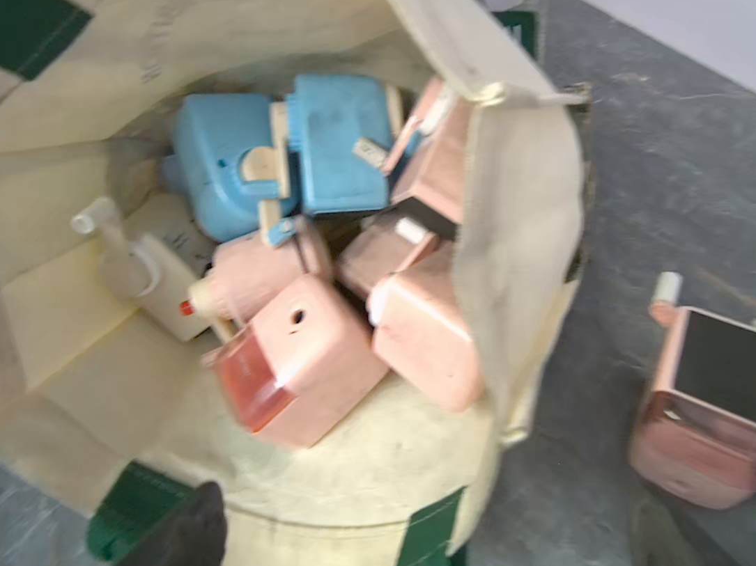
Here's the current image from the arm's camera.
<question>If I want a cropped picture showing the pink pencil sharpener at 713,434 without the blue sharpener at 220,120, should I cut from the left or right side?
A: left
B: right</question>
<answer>A: left</answer>
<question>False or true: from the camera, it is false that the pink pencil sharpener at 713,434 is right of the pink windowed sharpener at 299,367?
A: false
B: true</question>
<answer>A: false</answer>
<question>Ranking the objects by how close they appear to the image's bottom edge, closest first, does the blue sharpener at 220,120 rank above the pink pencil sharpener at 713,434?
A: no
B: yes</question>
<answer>A: no</answer>
